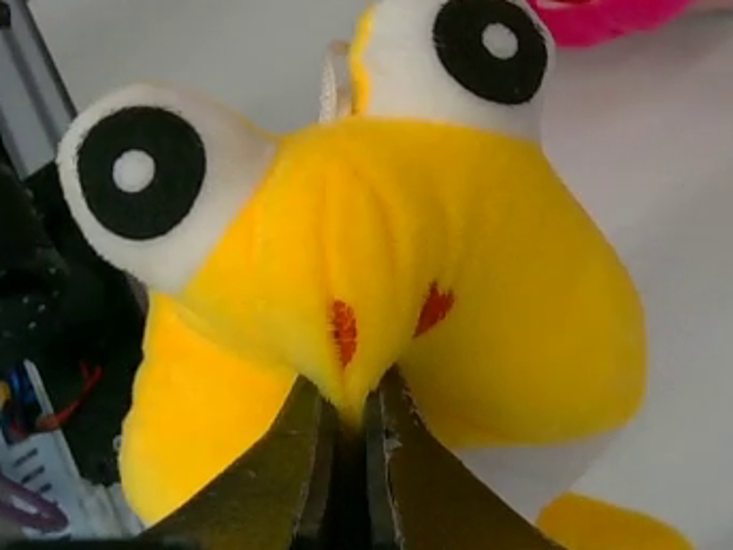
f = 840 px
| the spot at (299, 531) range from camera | 7.8 cm |
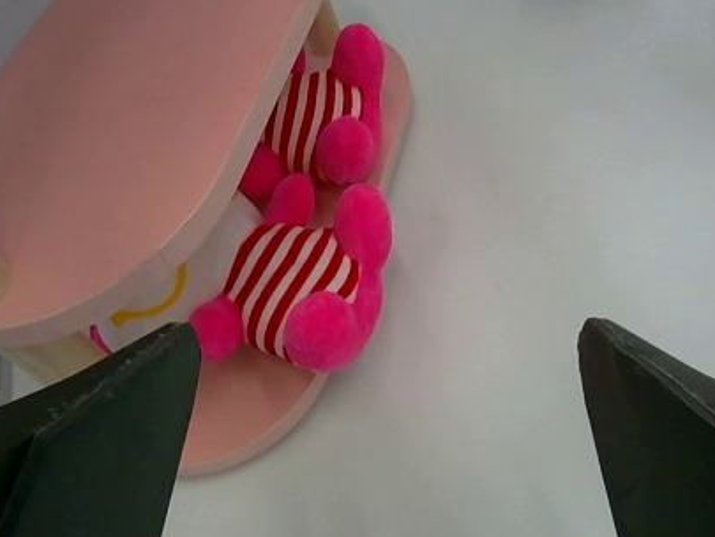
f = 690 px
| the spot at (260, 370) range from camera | 42.8 cm |
